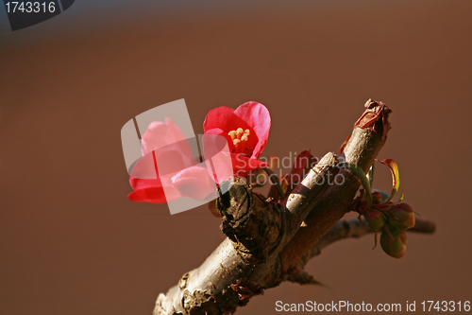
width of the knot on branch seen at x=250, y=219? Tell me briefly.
It measures about 0.8 inches.
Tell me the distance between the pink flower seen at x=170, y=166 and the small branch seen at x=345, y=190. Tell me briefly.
About 3.1 inches.
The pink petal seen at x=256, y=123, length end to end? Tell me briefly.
My estimate is 0.9 inches.
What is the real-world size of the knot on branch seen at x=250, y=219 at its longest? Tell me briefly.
My estimate is 1.2 inches.
